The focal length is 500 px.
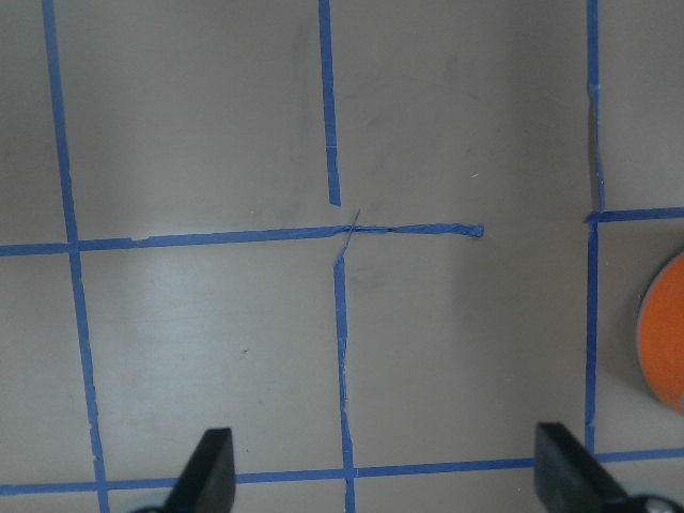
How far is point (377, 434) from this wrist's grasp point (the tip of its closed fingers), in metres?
0.339

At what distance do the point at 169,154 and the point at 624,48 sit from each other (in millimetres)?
413

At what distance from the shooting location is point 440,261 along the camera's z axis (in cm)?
45.8

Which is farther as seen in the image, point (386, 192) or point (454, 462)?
point (454, 462)

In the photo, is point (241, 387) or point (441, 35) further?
point (241, 387)

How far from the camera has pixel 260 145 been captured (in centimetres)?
44.3

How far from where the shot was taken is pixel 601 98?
0.440m

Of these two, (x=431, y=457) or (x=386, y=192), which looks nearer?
(x=386, y=192)

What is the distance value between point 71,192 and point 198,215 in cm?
11.6

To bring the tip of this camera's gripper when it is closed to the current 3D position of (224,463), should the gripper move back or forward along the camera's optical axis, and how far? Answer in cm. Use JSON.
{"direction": "back", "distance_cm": 2.4}

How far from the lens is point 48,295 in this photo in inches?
18.09

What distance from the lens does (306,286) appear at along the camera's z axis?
0.460m

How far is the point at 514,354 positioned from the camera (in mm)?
470

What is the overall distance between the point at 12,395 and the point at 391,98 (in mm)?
452

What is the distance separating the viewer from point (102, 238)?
0.453 meters

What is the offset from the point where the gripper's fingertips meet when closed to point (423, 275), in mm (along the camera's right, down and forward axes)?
(62, -42, 299)

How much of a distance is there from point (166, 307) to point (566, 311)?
1.227 feet

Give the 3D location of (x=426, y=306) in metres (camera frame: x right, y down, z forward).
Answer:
(0.078, 0.045, 0.463)

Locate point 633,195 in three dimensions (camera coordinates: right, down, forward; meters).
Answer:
(0.264, -0.058, 0.451)

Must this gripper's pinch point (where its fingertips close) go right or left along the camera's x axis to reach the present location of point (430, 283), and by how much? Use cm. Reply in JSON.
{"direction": "right", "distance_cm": 6.8}

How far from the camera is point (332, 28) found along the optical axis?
1.412 ft

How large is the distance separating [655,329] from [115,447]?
518 millimetres

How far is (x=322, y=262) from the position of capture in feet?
1.499

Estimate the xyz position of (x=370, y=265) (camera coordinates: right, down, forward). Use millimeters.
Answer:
(25, 7, 458)

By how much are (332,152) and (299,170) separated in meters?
0.034
